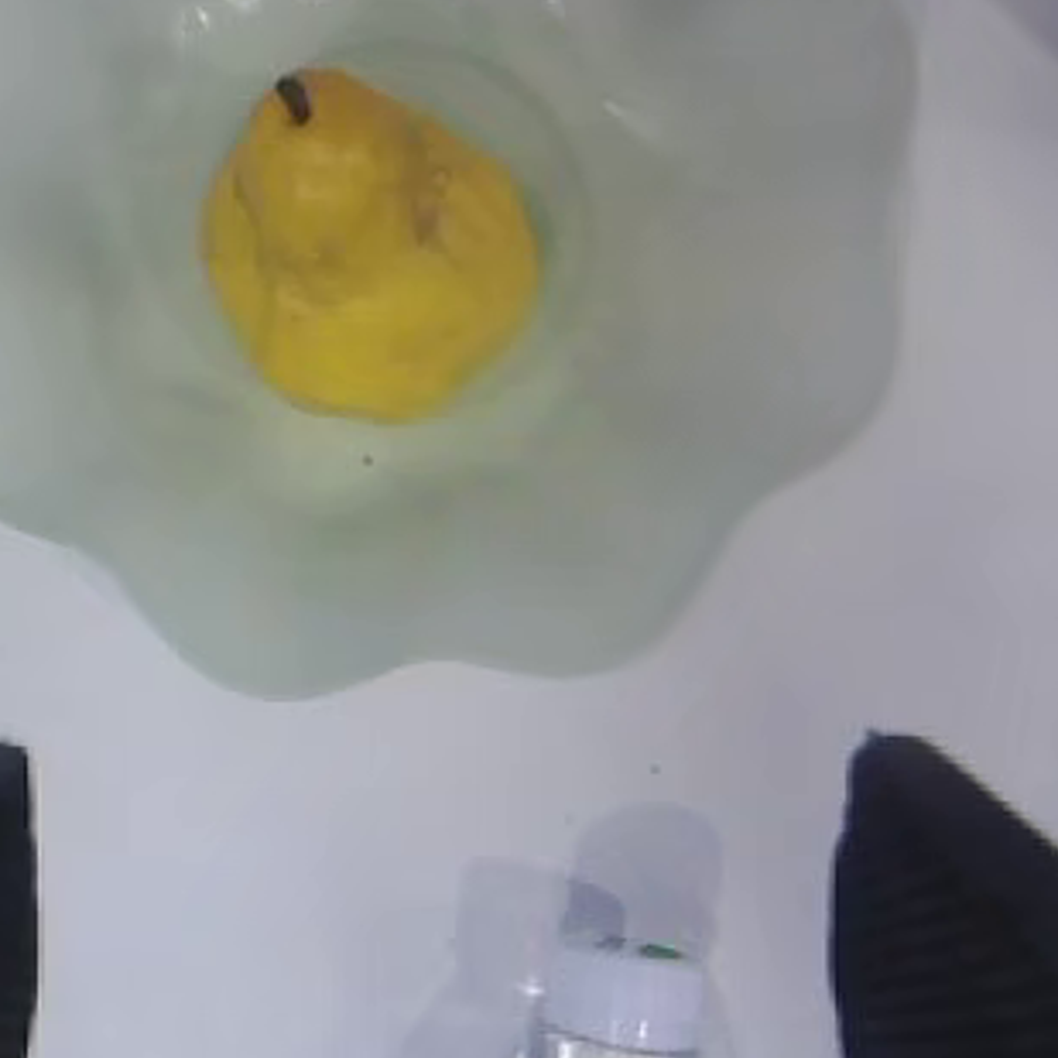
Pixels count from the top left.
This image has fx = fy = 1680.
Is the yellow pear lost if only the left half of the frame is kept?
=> no
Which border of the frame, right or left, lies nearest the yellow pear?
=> left
